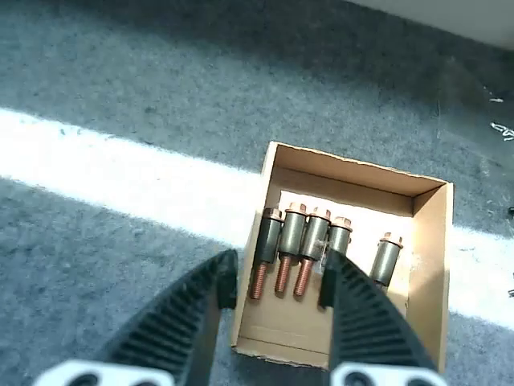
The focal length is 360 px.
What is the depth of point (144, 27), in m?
0.34
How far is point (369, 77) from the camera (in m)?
0.36
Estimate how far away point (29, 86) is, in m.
0.31
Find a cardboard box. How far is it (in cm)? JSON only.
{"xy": [286, 330], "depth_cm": 29.3}
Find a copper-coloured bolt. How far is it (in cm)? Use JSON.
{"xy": [303, 273], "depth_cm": 29.5}
